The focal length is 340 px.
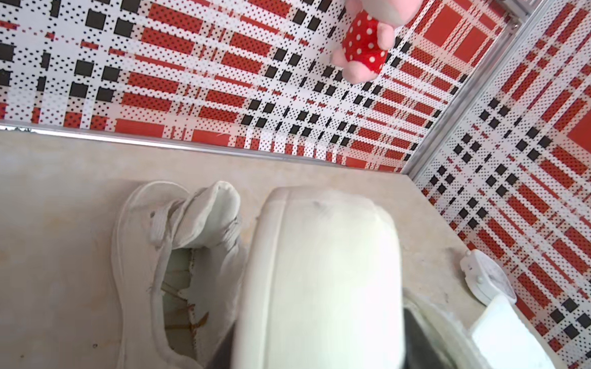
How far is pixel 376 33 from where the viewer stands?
0.470 meters

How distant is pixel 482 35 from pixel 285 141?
494mm

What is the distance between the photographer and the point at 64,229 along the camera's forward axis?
373 mm

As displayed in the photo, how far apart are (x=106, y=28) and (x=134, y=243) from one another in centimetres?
25.6

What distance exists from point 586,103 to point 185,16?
0.752 metres

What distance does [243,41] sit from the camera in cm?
51.4

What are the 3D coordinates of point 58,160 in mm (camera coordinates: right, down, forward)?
(-275, -30, 423)

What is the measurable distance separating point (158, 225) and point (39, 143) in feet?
0.769

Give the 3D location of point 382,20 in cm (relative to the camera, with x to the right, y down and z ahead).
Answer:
(12.6, -22.2, 45.7)

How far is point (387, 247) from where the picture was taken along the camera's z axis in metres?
0.088

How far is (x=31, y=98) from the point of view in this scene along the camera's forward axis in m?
0.461

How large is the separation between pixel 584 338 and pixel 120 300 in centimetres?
77.8

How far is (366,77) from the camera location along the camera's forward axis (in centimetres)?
50.0

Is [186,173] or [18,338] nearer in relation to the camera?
[18,338]

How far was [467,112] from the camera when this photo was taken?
32.04 inches

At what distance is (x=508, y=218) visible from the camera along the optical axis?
74.1cm

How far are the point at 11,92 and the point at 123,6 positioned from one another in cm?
17.3

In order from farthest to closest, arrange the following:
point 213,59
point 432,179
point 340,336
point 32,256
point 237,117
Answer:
1. point 432,179
2. point 237,117
3. point 213,59
4. point 32,256
5. point 340,336

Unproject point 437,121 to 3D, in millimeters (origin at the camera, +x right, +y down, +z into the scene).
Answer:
(372, -155, 847)

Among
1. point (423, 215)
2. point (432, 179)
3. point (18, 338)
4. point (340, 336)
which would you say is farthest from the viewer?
point (432, 179)

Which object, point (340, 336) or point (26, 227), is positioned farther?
point (26, 227)

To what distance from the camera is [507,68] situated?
73.8 cm

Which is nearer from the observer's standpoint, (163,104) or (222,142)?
(163,104)
